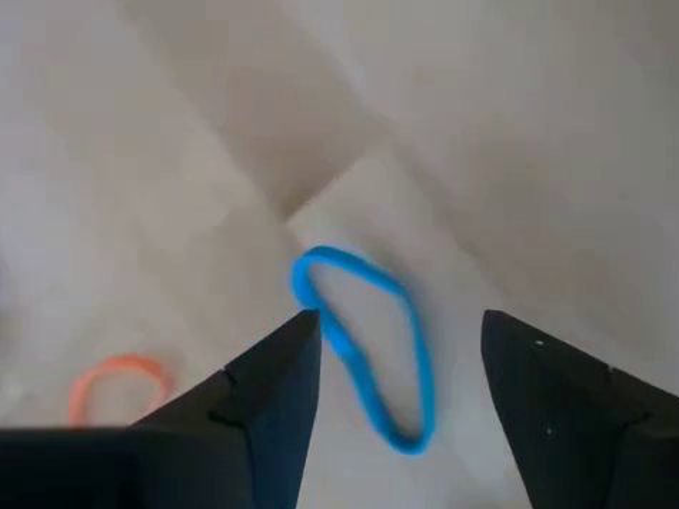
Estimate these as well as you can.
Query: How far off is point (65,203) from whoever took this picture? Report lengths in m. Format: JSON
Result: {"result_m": 0.188}
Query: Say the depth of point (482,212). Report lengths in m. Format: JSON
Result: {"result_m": 0.143}
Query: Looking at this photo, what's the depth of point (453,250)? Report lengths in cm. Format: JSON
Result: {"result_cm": 14.7}
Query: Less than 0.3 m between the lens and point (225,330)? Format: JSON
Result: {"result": true}
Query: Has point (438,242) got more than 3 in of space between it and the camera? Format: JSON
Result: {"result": true}
